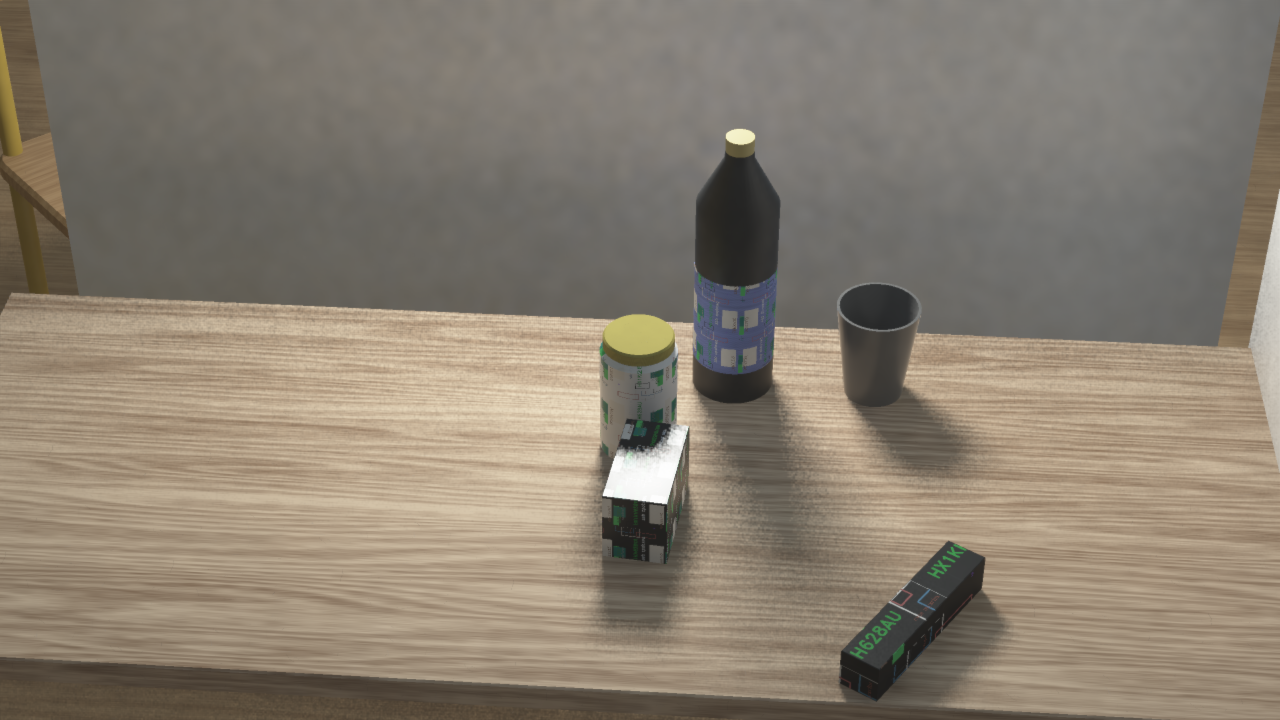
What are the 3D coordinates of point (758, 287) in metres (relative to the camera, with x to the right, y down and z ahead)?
(0.124, -0.076, 2.446)

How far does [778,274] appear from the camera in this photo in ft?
9.509

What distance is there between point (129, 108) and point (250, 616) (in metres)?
0.824

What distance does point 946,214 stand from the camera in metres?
2.828

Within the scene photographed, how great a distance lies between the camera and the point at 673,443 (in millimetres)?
2351

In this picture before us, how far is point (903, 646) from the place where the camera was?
2174 millimetres

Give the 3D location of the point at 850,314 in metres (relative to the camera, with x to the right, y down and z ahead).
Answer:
(0.228, -0.049, 2.525)

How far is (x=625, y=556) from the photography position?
232.6 centimetres

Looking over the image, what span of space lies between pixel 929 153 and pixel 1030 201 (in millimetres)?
140

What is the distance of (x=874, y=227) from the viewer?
9.339 feet

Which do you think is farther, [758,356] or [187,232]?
[187,232]

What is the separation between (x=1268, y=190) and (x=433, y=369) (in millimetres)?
2069

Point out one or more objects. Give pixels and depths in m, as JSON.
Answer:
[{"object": "box", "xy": [911, 621], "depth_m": 2.196}, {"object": "cup", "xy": [876, 341], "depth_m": 2.460}]

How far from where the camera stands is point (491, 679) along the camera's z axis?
7.193 ft

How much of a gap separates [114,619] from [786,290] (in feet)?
3.316

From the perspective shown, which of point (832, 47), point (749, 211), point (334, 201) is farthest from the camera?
point (334, 201)

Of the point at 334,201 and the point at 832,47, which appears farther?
the point at 334,201

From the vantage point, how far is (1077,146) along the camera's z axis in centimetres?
275.8
